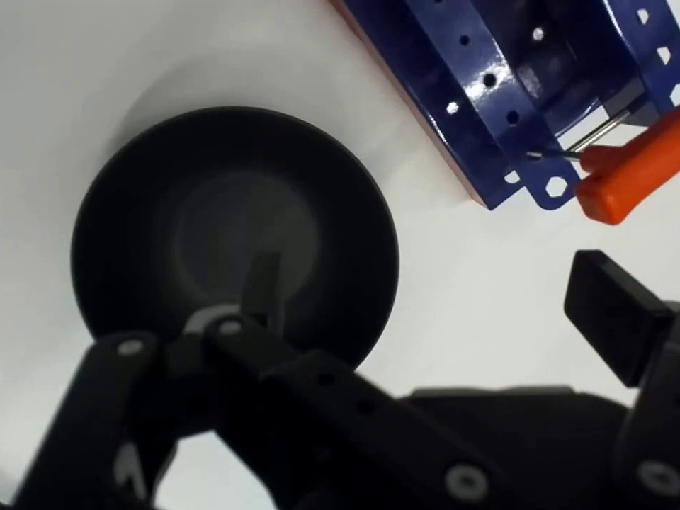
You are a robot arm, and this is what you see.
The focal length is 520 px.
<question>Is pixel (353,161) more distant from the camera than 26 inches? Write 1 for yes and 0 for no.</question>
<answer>0</answer>
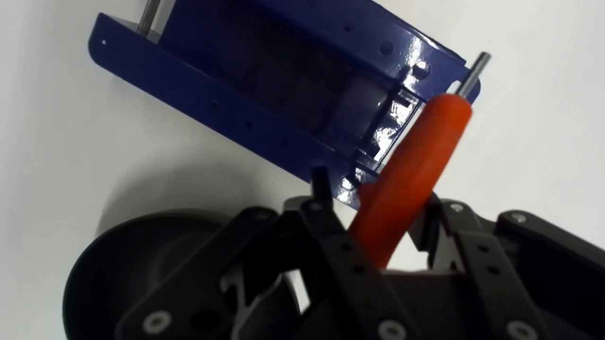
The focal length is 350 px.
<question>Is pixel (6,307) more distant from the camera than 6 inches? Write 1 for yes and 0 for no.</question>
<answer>1</answer>
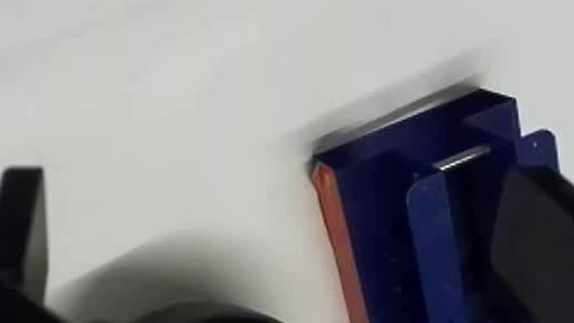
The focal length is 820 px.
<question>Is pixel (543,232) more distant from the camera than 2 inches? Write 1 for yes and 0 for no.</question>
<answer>1</answer>
